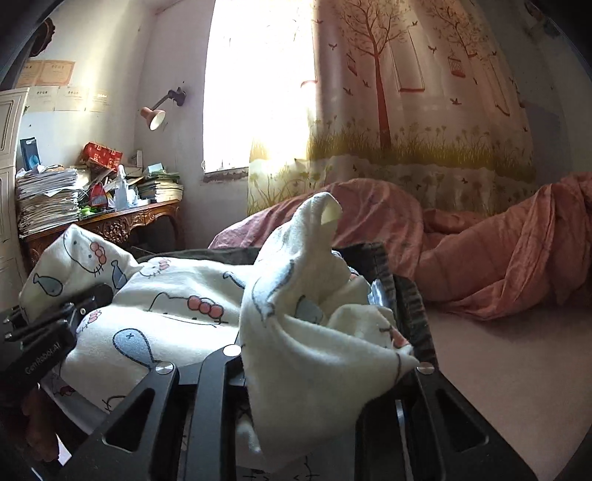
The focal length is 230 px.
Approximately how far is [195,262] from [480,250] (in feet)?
1.59

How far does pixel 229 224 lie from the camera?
1.13m

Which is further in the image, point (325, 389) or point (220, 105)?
point (220, 105)

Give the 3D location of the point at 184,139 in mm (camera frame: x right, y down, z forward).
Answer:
(-636, -624, 1071)

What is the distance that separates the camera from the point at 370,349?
6.5 cm

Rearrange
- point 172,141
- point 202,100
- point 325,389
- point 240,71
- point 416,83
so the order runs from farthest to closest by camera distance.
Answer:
point 172,141
point 202,100
point 240,71
point 416,83
point 325,389

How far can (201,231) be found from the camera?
3.891 ft

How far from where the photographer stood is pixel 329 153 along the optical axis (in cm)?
80.1

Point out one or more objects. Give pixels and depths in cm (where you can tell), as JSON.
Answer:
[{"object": "tree-print curtain", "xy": [407, 111], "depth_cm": 73.9}, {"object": "crumpled salmon quilt", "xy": [500, 259]}]

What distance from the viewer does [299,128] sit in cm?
85.9

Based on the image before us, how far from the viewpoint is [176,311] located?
0.401ft

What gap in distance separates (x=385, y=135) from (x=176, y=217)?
3.680 ft

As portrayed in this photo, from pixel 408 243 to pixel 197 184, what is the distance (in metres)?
1.10

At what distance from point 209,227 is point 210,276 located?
43.56 inches

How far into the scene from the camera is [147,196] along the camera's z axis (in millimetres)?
965

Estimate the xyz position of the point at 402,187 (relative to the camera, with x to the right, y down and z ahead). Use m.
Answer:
(0.441, -0.256, 0.854)

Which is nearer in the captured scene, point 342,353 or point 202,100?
point 342,353

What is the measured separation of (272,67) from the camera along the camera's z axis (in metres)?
0.81
